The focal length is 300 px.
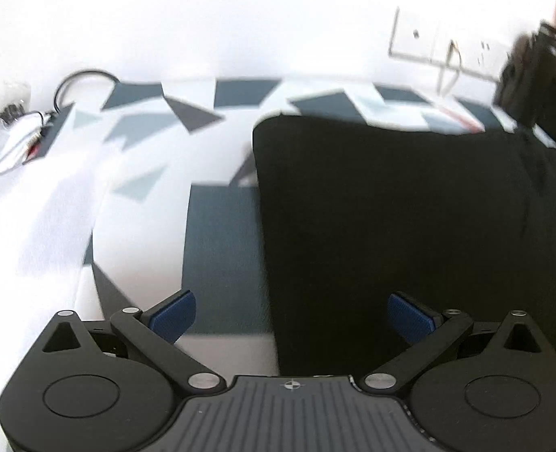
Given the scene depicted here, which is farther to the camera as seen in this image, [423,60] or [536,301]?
[423,60]

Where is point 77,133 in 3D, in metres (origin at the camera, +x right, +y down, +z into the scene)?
(-0.294, -0.132, 0.356)

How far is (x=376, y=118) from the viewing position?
0.390 m

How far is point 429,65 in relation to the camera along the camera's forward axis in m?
0.461

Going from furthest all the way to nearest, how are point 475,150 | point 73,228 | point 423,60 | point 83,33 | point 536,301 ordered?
point 423,60
point 83,33
point 475,150
point 73,228
point 536,301

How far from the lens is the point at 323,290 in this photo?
0.199 meters

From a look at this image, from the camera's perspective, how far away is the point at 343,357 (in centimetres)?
17.1

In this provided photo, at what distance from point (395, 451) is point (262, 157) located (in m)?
0.250

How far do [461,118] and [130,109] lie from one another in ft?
1.769

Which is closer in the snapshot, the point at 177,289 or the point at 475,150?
the point at 177,289

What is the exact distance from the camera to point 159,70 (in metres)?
0.440

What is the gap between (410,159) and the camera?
26.2 centimetres

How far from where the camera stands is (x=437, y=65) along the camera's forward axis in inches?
18.14

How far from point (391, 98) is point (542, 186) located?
281 millimetres

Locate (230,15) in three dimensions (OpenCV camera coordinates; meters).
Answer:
(-0.080, -0.331, 0.389)

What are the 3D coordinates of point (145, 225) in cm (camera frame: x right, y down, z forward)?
(-11.5, 0.0, 24.4)

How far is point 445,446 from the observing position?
0.037 meters

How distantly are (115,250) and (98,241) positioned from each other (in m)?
0.024

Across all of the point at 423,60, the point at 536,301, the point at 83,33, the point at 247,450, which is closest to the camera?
the point at 247,450

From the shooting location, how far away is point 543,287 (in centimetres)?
19.3

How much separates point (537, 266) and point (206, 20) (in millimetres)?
548

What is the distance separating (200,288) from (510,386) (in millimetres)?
196

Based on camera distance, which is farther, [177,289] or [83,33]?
[83,33]
